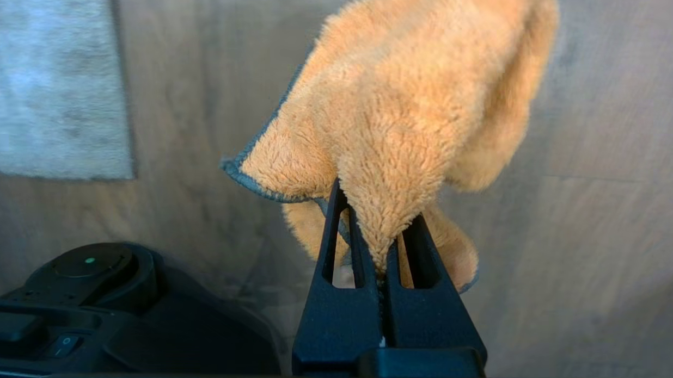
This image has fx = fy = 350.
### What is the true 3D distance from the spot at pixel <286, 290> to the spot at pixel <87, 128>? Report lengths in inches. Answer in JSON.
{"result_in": 13.3}

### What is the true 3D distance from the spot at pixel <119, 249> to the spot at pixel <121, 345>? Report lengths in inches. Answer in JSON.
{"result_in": 7.3}

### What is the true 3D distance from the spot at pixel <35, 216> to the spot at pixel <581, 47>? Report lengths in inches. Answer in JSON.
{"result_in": 29.4}

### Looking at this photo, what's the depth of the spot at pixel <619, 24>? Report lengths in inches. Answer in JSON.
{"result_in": 14.8}

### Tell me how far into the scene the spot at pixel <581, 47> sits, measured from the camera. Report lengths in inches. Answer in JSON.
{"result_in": 15.2}

